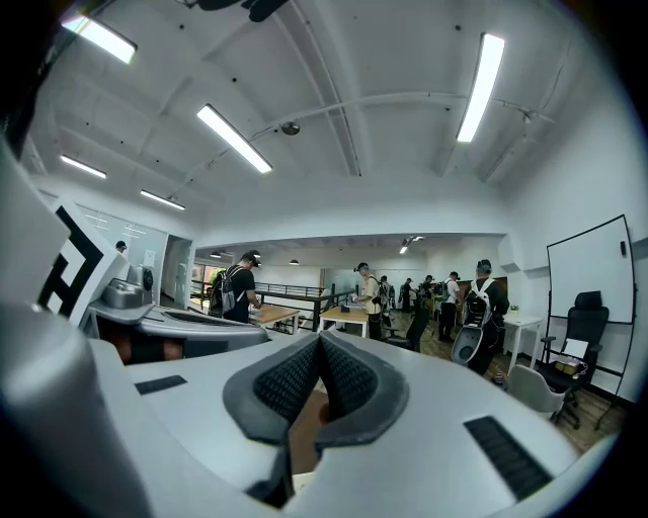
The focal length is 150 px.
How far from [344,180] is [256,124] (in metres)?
1.840

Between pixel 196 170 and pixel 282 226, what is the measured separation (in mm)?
2595

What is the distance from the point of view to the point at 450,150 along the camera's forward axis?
1655 millimetres

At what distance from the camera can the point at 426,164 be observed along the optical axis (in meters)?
2.200

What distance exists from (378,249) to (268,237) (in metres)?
3.727

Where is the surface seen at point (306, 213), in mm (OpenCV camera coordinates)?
(-345, -818, 2950)

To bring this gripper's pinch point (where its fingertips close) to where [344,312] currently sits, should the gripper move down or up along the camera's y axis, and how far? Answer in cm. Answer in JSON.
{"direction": "down", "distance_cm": 101.4}

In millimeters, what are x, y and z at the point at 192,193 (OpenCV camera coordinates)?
(-3977, -1872, 3612)

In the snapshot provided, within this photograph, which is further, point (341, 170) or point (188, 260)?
point (188, 260)

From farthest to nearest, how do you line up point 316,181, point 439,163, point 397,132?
point 316,181 → point 439,163 → point 397,132

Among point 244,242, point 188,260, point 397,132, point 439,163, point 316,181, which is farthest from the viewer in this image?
point 188,260

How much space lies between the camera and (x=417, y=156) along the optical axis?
208.7 centimetres

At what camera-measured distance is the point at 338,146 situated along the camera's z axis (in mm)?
2089

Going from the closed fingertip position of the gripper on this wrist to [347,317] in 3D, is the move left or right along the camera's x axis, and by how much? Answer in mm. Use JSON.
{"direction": "right", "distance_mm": 407}

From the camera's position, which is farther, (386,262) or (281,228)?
(386,262)

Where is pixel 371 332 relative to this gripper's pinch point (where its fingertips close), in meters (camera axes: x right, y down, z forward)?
(0.842, 1.309, 2.351)

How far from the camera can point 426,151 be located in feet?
6.326

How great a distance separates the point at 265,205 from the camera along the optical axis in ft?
10.867

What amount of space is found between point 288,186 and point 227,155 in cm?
143.8

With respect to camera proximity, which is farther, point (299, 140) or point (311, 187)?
point (311, 187)

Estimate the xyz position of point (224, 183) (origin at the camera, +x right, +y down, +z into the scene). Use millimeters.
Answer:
(-2541, -1833, 3291)

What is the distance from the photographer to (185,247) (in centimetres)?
400.3

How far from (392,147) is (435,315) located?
4970 millimetres

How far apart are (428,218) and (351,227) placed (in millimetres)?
1310

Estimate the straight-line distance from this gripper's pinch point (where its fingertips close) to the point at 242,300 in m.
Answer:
1.940

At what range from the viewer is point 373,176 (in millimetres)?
2622

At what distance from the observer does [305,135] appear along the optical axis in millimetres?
2064
